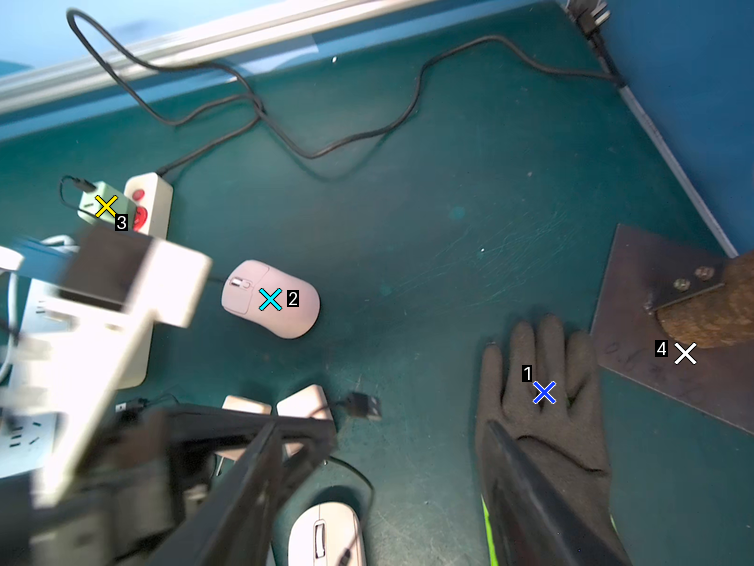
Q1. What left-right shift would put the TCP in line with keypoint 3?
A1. Left by 12.4 inches

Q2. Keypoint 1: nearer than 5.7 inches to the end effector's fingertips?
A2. No

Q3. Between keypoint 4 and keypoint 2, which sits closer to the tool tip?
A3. Keypoint 2

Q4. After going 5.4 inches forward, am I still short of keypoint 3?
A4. Yes

